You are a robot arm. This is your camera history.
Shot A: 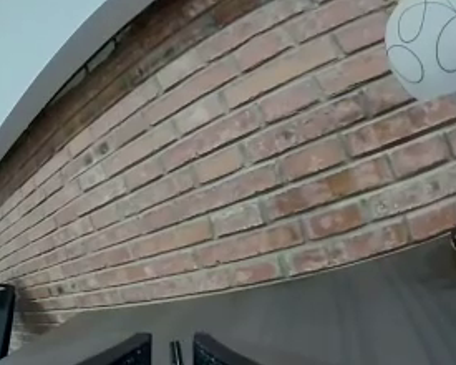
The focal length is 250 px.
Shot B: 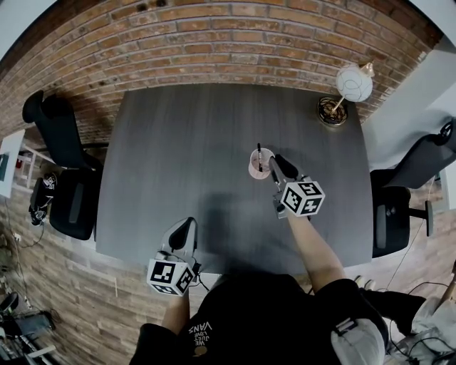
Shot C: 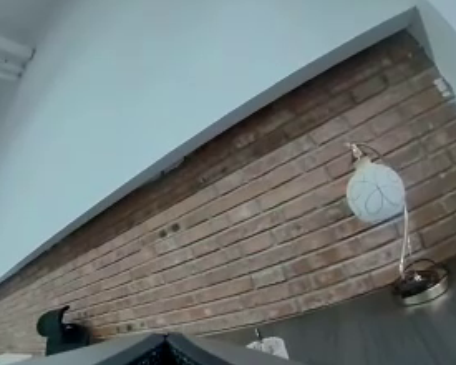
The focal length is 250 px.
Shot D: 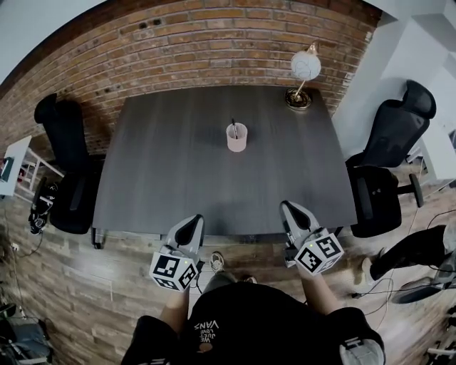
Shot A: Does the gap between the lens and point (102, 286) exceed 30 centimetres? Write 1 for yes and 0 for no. 1
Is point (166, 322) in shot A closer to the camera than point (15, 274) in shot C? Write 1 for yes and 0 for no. 1
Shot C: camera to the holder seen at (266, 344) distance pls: 42.4 centimetres
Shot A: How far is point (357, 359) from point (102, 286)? 69.7 centimetres
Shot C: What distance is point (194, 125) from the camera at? 82.1 centimetres
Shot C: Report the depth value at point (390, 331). 46.2 centimetres
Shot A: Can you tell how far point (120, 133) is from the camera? 60.2 centimetres
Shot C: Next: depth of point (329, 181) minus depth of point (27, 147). -49.5 centimetres
